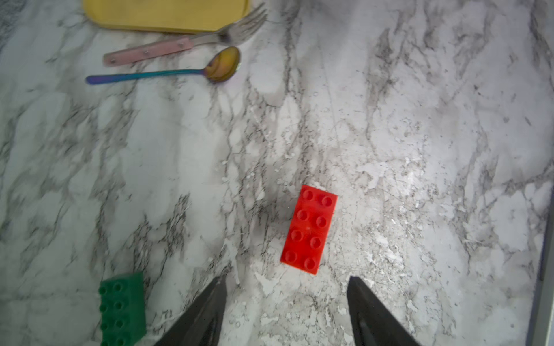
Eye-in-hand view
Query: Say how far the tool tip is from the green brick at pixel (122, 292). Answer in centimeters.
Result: 19.2
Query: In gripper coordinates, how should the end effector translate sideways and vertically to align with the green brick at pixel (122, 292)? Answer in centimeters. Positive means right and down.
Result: [-15.8, 9.3]
